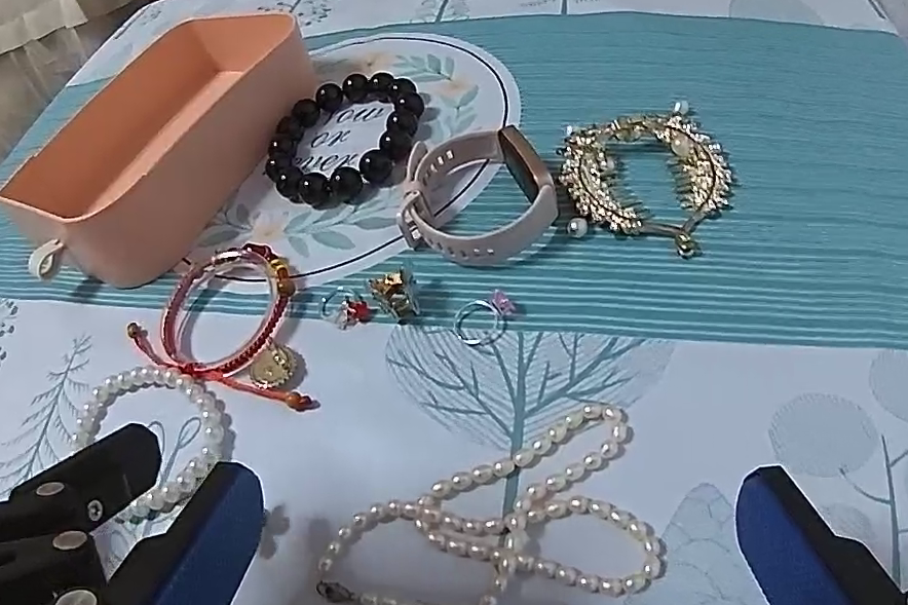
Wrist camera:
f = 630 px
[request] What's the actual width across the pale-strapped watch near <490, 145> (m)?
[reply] 0.063 meters.
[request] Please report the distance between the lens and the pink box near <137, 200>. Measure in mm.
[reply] 247 millimeters.
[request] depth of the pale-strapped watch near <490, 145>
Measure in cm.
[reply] 27.2 centimeters.
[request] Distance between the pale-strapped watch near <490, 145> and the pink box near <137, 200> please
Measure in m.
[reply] 0.161 meters.
